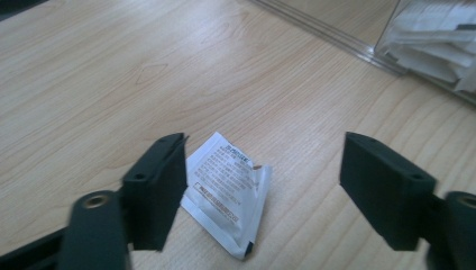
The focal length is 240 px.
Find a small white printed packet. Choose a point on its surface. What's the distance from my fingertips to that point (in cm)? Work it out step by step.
Where the fingertips would meet: at (260, 149), depth ≈ 11.2 cm
Small white printed packet: at (227, 190), depth ≈ 14.8 cm
Forward = object depth − fingertip depth = 14.8 − 11.2 = 3.6 cm
Right of the fingertips ≈ -1.7 cm
Down from the fingertips ≈ 2.7 cm
Straight-line distance = √(forward² + right² + down²) = √(3.6² + (-1.7)² + 2.7²) = 4.8 cm
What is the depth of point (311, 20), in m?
0.223
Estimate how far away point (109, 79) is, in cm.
20.2
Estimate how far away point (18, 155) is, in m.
0.167
